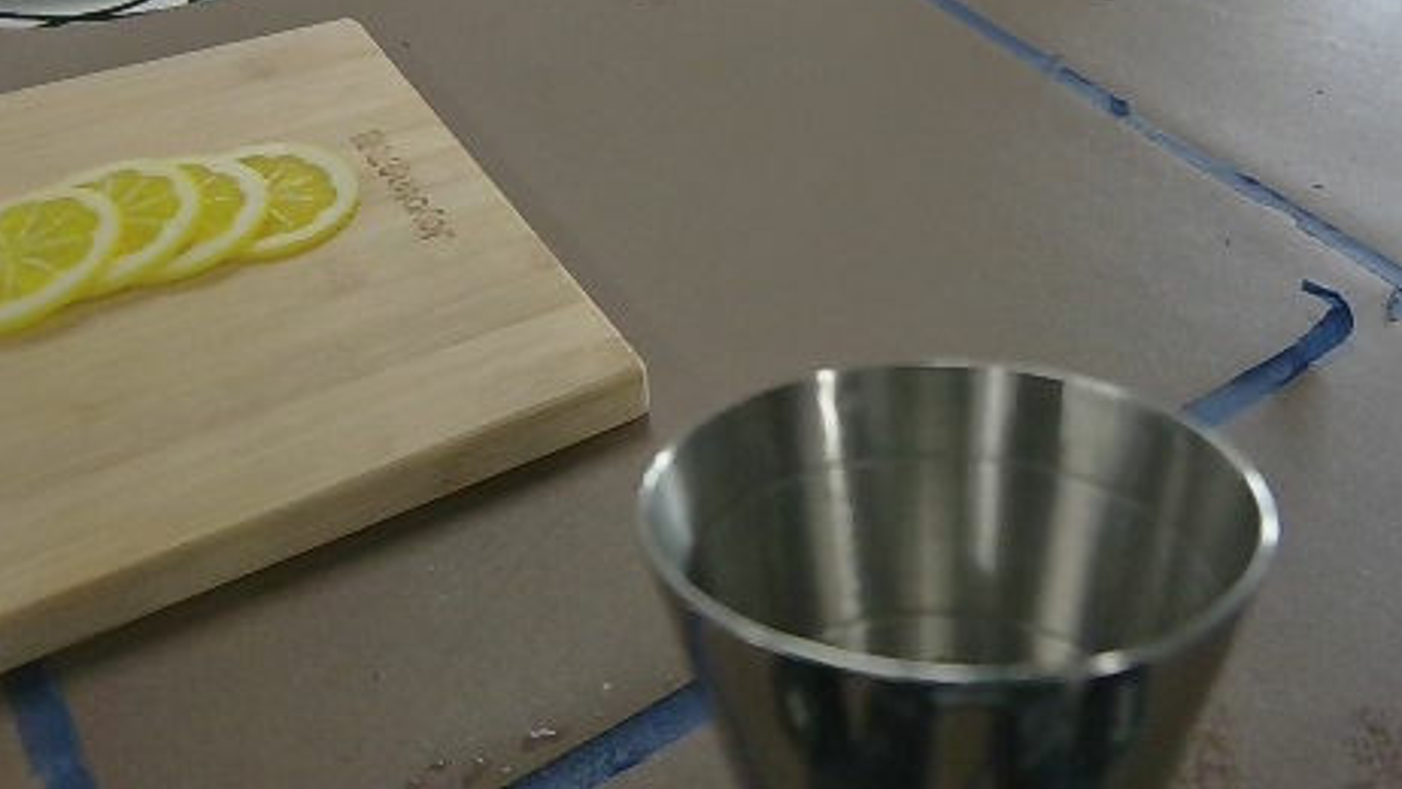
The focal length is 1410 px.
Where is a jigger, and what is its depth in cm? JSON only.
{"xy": [960, 584], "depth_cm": 14.5}
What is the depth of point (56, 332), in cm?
38.2
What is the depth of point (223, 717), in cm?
30.7
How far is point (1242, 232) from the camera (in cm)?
48.1
